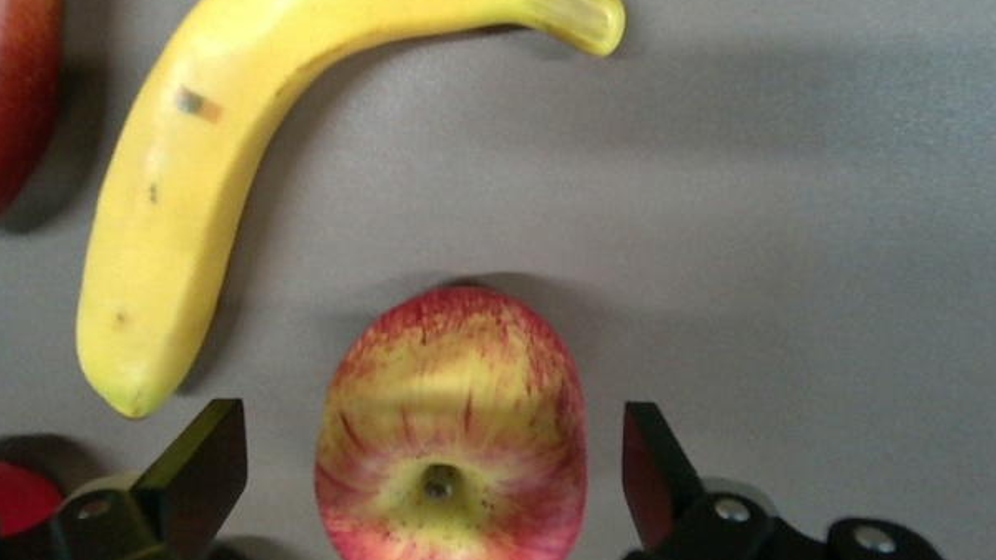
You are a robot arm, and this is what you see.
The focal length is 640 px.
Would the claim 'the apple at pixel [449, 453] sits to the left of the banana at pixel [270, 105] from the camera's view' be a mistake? yes
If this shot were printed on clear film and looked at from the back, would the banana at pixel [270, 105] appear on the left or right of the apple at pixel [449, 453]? right
